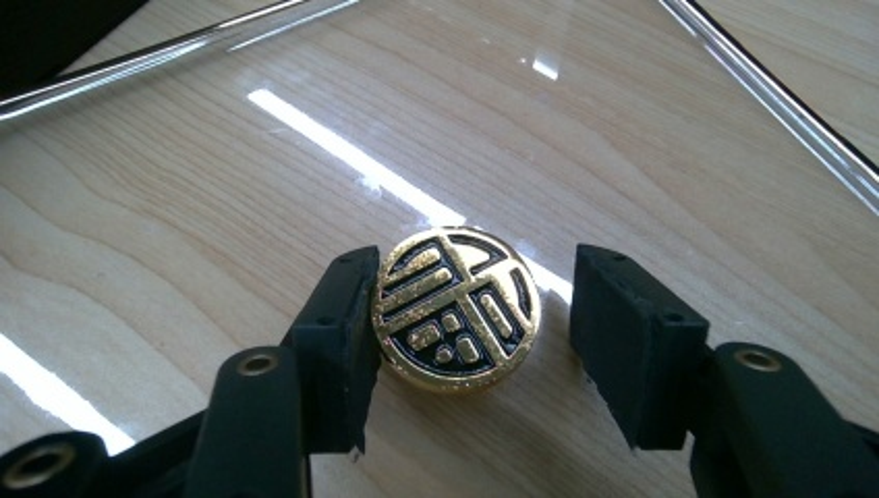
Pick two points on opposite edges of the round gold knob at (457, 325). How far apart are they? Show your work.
Physical size ≈ 3.2 cm
Endpoints: (457, 229), (457, 391)
Size in pixels = 391 − 229 = 162 px
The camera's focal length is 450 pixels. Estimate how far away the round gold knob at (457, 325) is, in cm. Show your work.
Depth = focal length × physical size / size in pixels = 450 × 3.2 / 162 = 8.9 cm
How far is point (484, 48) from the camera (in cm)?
15.2
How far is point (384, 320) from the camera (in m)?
0.09
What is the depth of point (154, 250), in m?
0.12
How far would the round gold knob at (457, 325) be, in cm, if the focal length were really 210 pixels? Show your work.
Depth = focal length × physical size / size in pixels = 210 × 3.2 / 162 = 4.1 cm
